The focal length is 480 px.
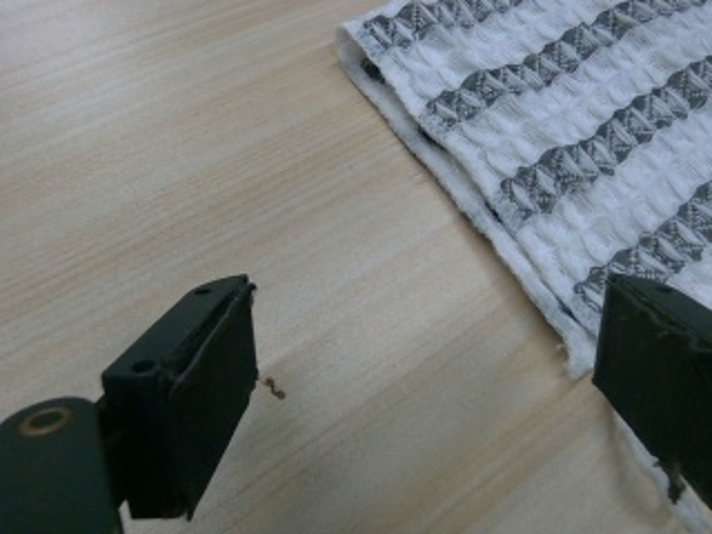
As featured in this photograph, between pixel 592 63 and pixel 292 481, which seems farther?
pixel 592 63

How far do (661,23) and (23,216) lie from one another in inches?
8.65

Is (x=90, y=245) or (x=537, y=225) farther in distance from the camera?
(x=537, y=225)

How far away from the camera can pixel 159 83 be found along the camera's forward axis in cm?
15.2

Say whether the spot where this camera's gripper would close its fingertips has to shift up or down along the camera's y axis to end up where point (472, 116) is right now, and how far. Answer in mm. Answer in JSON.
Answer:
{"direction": "up", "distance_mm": 54}

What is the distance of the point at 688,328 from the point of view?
0.230 ft

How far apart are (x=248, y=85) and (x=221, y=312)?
9.4cm

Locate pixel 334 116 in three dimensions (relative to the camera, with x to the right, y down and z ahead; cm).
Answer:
(-0.6, -4.6, 14.8)

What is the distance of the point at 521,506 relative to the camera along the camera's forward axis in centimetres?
10.7

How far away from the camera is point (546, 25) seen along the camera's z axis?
17.0cm

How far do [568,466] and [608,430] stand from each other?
0.049 ft

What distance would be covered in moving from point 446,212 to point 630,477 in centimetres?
8.3

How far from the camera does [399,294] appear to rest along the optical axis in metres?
0.129

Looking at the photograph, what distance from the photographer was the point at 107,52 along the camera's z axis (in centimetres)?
15.8

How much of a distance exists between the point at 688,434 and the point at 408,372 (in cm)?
6.4

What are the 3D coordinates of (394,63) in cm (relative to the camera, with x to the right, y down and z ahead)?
(1.3, -6.8, 15.9)

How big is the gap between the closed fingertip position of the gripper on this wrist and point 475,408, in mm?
30

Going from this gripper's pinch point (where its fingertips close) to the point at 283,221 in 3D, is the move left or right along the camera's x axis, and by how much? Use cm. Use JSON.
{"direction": "left", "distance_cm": 3.7}

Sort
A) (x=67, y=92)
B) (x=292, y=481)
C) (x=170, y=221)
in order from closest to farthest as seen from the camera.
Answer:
(x=292, y=481) < (x=170, y=221) < (x=67, y=92)

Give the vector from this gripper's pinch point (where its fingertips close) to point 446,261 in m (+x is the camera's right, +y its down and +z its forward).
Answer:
(0.007, -0.008, 0.022)

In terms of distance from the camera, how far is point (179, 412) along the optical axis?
0.225 ft

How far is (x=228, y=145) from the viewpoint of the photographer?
0.141m

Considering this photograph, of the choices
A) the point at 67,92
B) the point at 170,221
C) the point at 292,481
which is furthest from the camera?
the point at 67,92

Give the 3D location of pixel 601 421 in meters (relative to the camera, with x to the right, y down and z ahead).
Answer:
(0.061, 0.039, 0.116)

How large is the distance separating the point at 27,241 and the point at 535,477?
0.137 metres

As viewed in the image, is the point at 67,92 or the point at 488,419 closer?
the point at 488,419

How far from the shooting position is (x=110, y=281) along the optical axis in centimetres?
12.1
